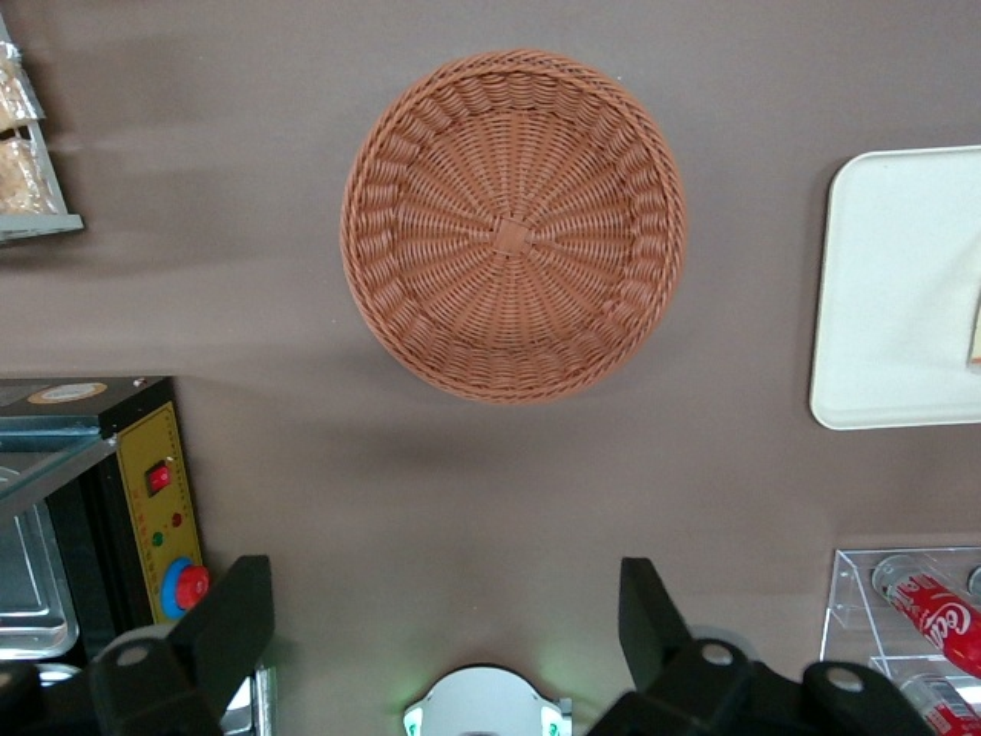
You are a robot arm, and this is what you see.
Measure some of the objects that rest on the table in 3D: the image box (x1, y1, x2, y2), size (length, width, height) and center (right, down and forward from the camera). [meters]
- round wicker basket: [340, 51, 685, 403]; [0.284, 0.280, 0.059]; [0.020, -0.115, 0.533] m

